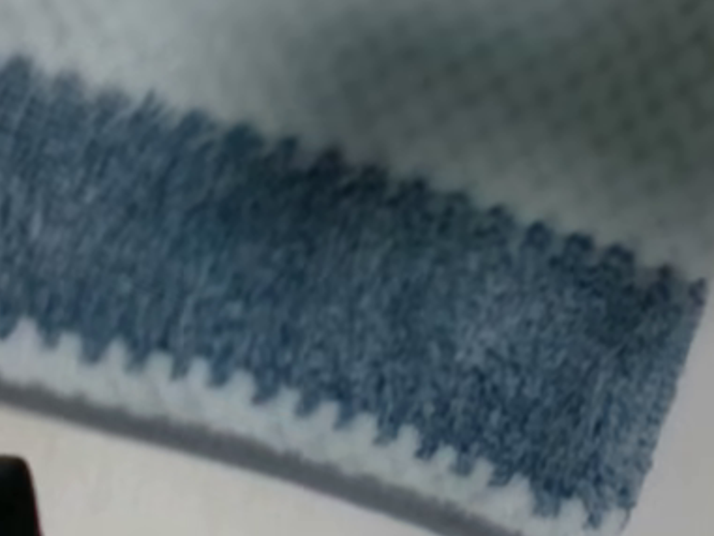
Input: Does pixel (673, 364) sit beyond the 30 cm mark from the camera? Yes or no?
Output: No.
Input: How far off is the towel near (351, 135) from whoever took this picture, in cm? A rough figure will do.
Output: It's roughly 21 cm from the lens.
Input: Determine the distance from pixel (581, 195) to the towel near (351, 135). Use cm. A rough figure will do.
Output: Around 4 cm.
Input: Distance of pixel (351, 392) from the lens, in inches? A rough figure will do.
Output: 8 in or so.
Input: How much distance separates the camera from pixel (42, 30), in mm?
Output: Estimated at 210 mm.
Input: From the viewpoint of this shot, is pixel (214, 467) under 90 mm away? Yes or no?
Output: No.
